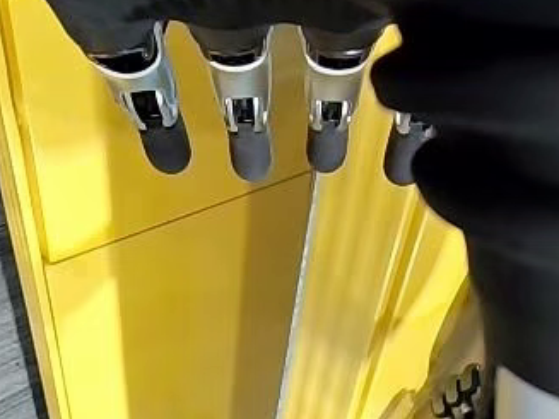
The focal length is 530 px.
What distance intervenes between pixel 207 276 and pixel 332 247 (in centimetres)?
45.2

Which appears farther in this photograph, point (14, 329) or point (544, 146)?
point (14, 329)

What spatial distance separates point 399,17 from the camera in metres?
0.06

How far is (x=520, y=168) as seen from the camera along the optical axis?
2.40 inches

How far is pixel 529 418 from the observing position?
0.08 m

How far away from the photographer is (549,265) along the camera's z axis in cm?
6.2

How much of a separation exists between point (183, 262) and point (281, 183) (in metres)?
0.18

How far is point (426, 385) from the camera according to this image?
355 millimetres

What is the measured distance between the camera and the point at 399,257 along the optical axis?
0.753 ft

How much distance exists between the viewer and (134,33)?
105 mm

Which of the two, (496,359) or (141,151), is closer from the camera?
(496,359)

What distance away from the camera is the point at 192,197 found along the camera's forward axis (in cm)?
59.9

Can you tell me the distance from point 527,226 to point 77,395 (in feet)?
2.06

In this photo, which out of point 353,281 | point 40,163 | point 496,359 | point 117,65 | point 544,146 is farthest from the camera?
point 40,163

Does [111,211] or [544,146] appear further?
[111,211]

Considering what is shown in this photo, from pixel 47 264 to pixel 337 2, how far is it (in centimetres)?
47.0

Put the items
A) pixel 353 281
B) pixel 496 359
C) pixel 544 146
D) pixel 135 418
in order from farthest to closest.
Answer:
pixel 135 418
pixel 353 281
pixel 496 359
pixel 544 146

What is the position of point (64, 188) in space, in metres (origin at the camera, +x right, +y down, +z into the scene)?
(-0.188, -0.017, 0.475)

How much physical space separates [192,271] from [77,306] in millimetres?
152

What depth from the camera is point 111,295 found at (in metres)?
0.57

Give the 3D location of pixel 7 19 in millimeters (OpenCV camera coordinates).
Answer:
(-184, -127, 384)

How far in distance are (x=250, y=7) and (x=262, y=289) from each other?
724mm

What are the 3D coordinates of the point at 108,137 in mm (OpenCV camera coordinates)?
(-152, -62, 488)
